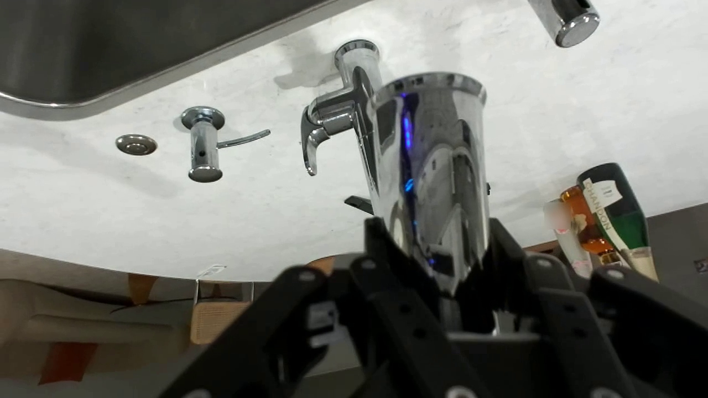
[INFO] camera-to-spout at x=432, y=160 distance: 135 mm
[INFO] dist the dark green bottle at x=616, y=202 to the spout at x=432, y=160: 937 mm
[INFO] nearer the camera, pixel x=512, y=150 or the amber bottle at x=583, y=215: pixel x=512, y=150
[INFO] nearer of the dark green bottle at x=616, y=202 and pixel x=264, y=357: pixel x=264, y=357
